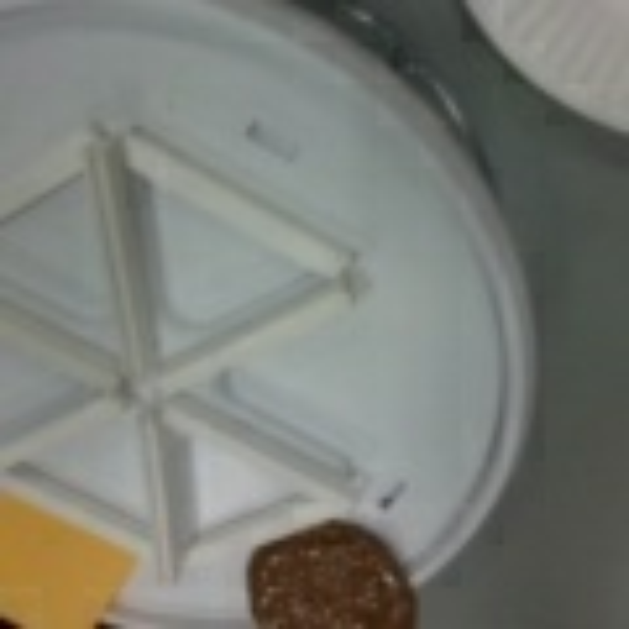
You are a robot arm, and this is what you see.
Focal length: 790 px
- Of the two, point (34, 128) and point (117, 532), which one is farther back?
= point (117, 532)
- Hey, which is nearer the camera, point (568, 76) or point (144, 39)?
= point (144, 39)
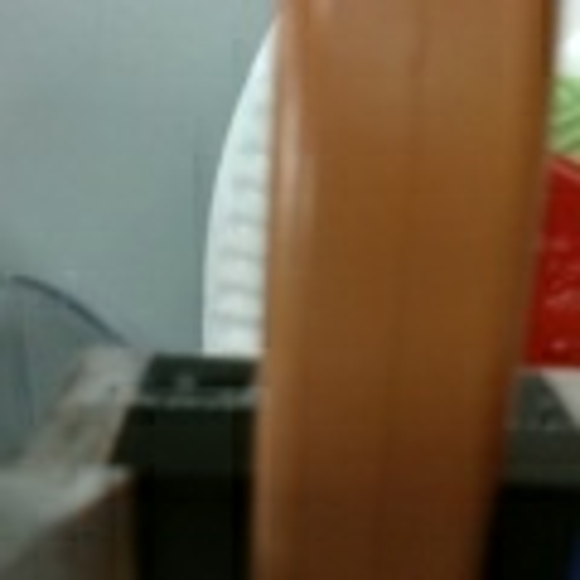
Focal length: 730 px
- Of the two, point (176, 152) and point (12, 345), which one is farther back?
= point (12, 345)
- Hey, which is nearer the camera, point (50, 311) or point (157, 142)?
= point (157, 142)
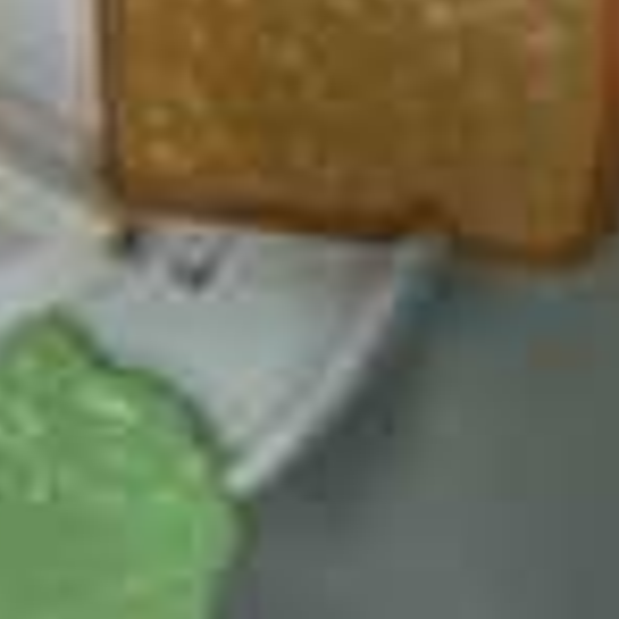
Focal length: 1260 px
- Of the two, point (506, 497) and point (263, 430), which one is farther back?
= point (506, 497)
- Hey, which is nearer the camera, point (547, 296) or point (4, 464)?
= point (4, 464)
